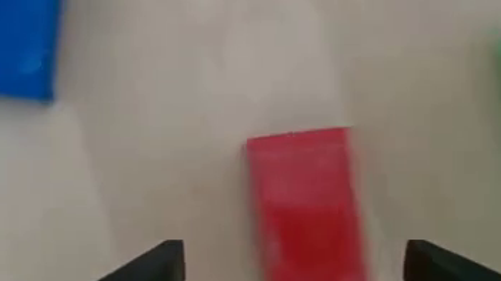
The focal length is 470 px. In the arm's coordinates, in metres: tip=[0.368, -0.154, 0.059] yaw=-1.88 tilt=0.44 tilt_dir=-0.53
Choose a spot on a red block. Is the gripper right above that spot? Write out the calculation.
Red block: at (310, 221)
Where the gripper would land: (269, 244)
Offset right in the image ≈ 0.013 m
Offset up in the image ≈ 0.007 m
Image right, in the arm's axes = (cos(yaw), sin(yaw)) = (cos(-1.88), sin(-1.88)) = (-0.304, -0.953)
Image up, in the arm's axes = (-sin(yaw), cos(yaw)) = (0.953, -0.304)
Move = offset right × image right + offset up × image up = 0.013 × (-0.304, -0.953) + 0.007 × (0.953, -0.304) = (0.003, -0.015) m
Target = tip + move = (0.368, -0.154) + (0.003, -0.015) = (0.371, -0.169) m
Distance to move = √(0.003² + (-0.015)²) = 0.015 m
Lined up (within 0.02 m)? 0.015 < 0.02, so yes
